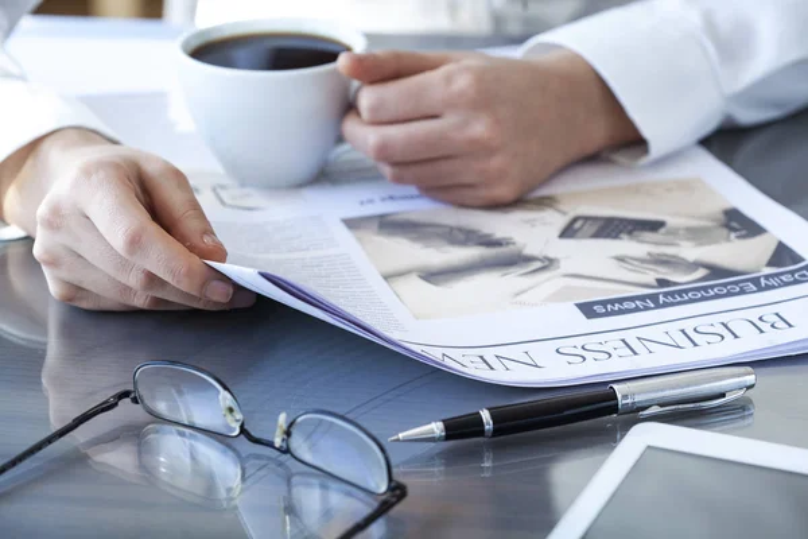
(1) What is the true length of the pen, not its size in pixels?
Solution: 0.14 m
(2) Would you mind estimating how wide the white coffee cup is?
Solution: 0.08 m
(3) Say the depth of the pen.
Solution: 0.53 m
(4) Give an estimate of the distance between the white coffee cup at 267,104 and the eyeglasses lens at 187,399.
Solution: 0.19 m
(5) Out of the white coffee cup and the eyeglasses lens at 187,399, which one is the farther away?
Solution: the white coffee cup
